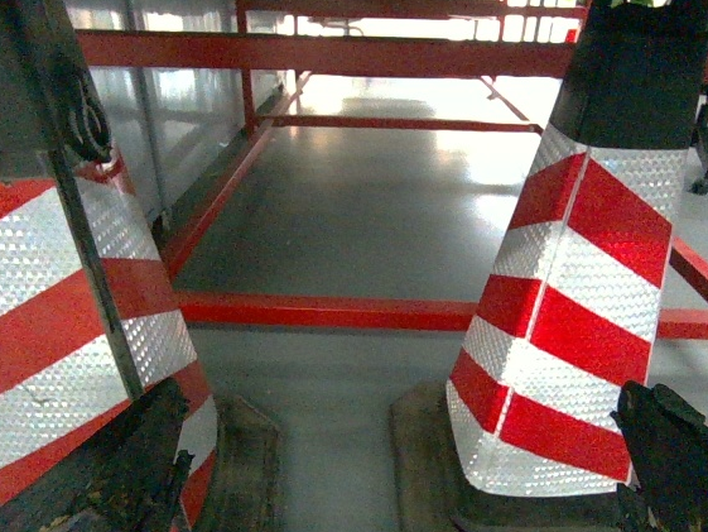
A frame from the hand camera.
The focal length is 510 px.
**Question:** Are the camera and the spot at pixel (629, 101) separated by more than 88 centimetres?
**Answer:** no

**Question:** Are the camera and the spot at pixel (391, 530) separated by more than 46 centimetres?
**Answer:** yes

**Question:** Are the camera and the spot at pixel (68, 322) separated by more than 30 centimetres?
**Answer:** yes

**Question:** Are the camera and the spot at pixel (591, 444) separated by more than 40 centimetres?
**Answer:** yes

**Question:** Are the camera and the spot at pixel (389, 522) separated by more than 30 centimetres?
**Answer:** yes

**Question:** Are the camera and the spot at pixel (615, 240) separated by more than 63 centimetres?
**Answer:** no

